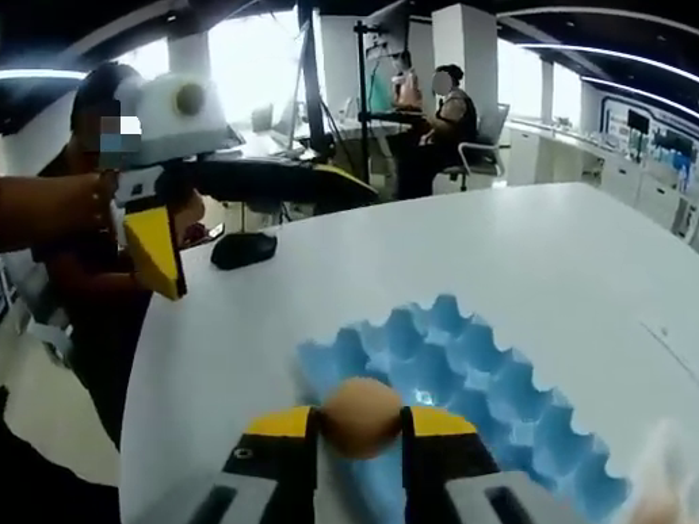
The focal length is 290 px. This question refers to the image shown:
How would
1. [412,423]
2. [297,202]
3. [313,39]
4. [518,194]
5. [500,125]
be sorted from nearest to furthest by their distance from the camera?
[412,423] → [297,202] → [313,39] → [518,194] → [500,125]

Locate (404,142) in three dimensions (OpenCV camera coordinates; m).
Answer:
(0.393, -0.875, 1.927)

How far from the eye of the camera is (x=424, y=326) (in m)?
0.226

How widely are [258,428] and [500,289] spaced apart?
301mm

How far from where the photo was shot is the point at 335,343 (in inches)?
8.71

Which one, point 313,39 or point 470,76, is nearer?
point 313,39

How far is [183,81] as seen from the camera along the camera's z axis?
5.45 inches

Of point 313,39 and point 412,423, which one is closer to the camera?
point 412,423

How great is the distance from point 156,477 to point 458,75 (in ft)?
8.325

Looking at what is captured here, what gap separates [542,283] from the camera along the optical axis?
0.975 ft

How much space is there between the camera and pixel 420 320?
0.753 feet

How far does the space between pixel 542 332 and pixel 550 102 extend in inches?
269.45

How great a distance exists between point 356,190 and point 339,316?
14.1 cm

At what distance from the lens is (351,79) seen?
3696 millimetres

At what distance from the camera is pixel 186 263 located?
40.2cm

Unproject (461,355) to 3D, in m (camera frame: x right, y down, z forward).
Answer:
(0.085, 0.071, 0.197)

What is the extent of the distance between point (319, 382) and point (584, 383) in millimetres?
233

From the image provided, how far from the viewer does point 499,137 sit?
1658 mm

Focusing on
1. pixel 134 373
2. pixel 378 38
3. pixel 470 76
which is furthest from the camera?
pixel 470 76

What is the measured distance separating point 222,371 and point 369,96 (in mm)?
1665

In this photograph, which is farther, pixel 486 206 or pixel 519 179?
pixel 519 179

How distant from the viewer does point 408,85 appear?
7.020 ft

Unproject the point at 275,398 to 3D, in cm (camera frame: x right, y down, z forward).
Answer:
(-6.0, 10.8, 20.3)
